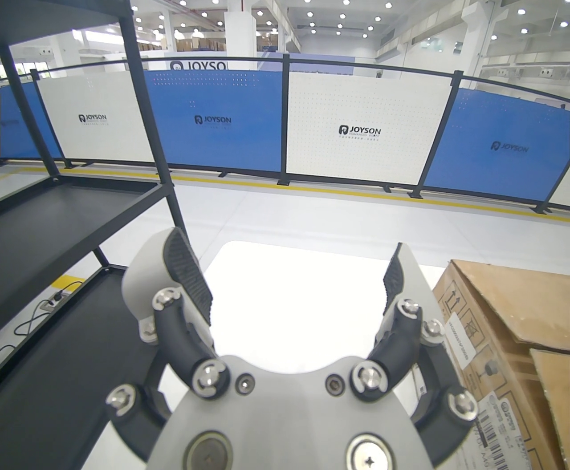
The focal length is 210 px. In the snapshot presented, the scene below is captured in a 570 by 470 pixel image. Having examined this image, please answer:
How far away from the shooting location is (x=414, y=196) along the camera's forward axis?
2.304 metres

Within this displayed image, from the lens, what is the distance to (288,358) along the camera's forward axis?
0.301 metres

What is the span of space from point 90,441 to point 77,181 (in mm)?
574

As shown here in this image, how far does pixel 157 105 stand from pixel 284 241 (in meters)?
1.919

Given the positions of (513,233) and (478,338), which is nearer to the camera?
(478,338)

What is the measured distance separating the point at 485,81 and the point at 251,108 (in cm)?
210.1

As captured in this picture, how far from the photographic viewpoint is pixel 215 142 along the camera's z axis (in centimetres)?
221.7

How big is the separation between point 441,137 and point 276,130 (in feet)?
5.140

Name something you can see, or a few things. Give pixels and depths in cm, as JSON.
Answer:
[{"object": "box", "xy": [494, 311], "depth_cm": 16.5}]

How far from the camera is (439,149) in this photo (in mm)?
2009

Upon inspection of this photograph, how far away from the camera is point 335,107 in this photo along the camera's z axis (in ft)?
6.349

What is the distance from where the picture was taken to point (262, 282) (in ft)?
1.360

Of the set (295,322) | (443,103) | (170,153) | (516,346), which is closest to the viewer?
(516,346)

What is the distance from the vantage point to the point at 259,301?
38.0cm

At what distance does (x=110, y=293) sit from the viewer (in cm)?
66.0

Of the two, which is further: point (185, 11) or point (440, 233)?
point (185, 11)

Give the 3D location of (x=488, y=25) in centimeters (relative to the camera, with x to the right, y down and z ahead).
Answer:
(286.8, -305.5, 256.8)

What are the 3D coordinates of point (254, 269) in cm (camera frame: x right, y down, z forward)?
(-7.3, 7.0, 44.3)
